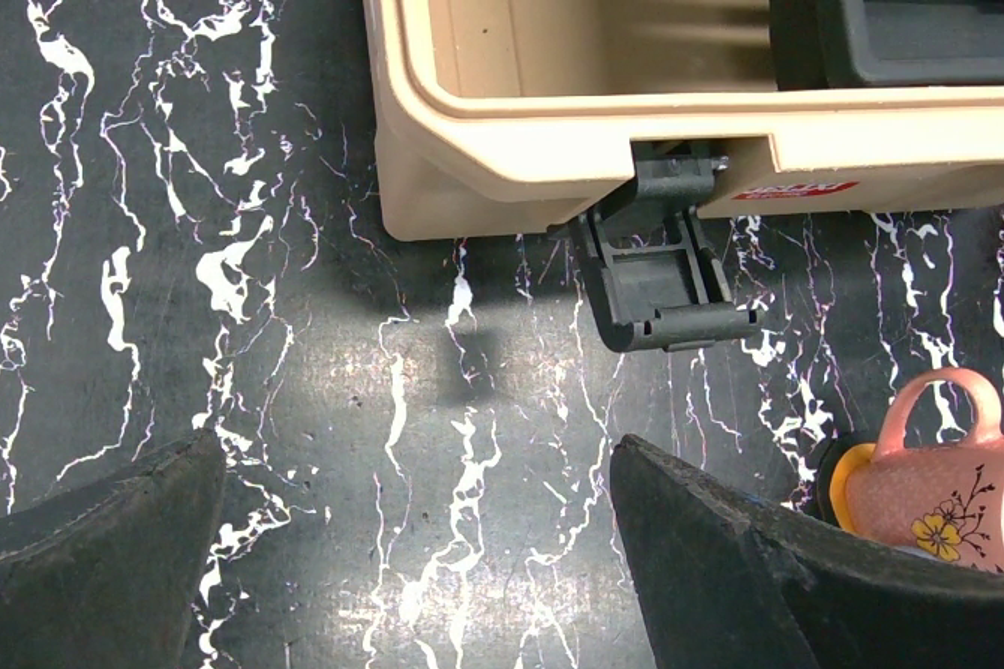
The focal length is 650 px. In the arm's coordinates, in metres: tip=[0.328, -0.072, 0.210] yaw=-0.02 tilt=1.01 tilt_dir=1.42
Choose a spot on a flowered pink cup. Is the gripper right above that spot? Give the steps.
Flowered pink cup: at (968, 501)
Going straight down, the gripper lands at: (346, 443)
Gap right in the picture: about 0.283 m
Gap up in the picture: about -0.027 m
Picture right, in the arm's axes = (cos(yaw), sin(yaw)) = (cos(-0.02), sin(-0.02)) = (1.000, -0.020)
Picture up, in the arm's axes = (-sin(yaw), cos(yaw)) = (0.020, 1.000)
Move = gap right * picture right + gap up * picture up = 0.283 * (1.000, -0.020) + (-0.027) * (0.020, 1.000) = (0.282, -0.033) m
New position = tip + move = (0.328, -0.072) + (0.282, -0.033) = (0.610, -0.105) m
Length of the move = sqrt(0.282^2 + (-0.033)^2) = 0.284 m
Lined up (within 0.02 m)? 0.284 >= 0.02, so no
